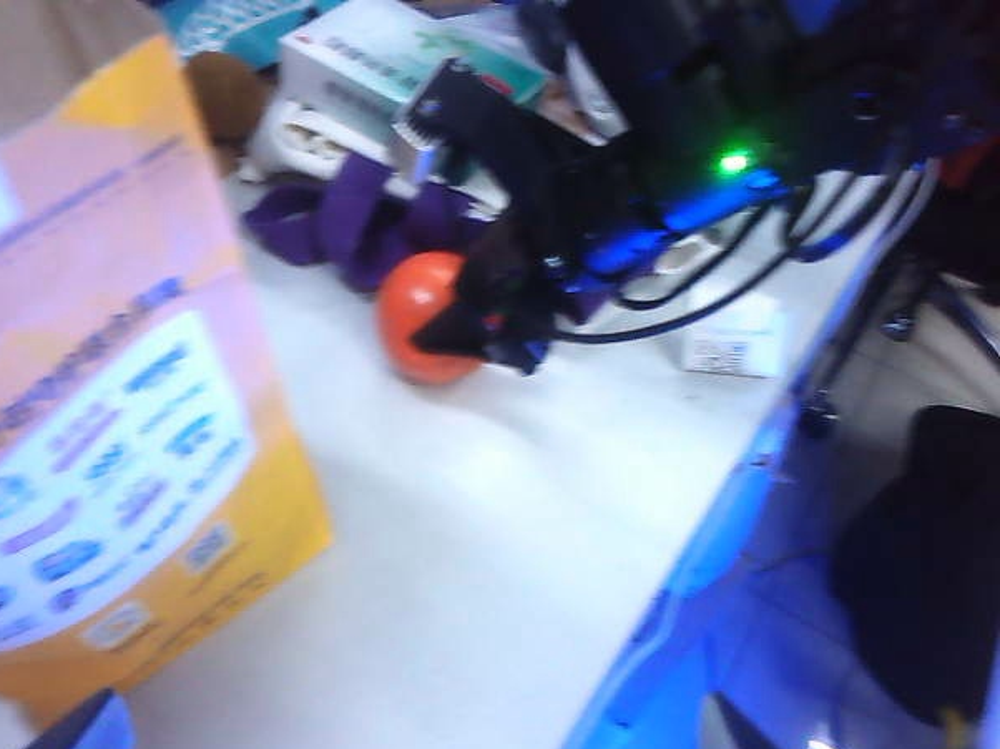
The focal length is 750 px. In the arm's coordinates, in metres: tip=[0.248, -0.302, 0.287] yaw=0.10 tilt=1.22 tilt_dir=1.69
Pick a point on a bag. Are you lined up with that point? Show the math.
Bag: pixel (97, 417)
Where the gripper would land if it went straight down: below the image
Gap right in the image ≈ -0.106 m
Gap up in the image ≈ 0.105 m
Image right, in the arm's axes = (cos(yaw), sin(yaw)) = (cos(0.10), sin(0.10)) = (0.995, 0.100)
Image up, in the arm's axes = (-sin(yaw), cos(yaw)) = (-0.100, 0.995)
Move = gap right * image right + gap up * image up = -0.106 * (0.995, 0.100) + 0.105 * (-0.100, 0.995) = (-0.116, 0.094) m
New position = tip + move = (0.248, -0.302) + (-0.116, 0.094) = (0.132, -0.208) m
Distance to move = sqrt((-0.116)^2 + 0.094^2) = 0.149 m
Lined up (within 0.02 m)? 0.149 >= 0.02, so no
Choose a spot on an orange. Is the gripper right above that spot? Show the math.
Orange: pixel (427, 316)
Where the gripper would land if it went straight down: below the image
Gap right in the image ≈ -0.031 m
Gap up in the image ≈ 0.276 m
Image right, in the arm's axes = (cos(yaw), sin(yaw)) = (cos(0.10), sin(0.10)) = (0.995, 0.100)
Image up, in the arm's axes = (-sin(yaw), cos(yaw)) = (-0.100, 0.995)
Move = gap right * image right + gap up * image up = -0.031 * (0.995, 0.100) + 0.276 * (-0.100, 0.995) = (-0.058, 0.272) m
New position = tip + move = (0.248, -0.302) + (-0.058, 0.272) = (0.190, -0.030) m
Distance to move = sqrt((-0.058)^2 + 0.272^2) = 0.278 m
Lined up (within 0.02 m)? 0.278 >= 0.02, so no
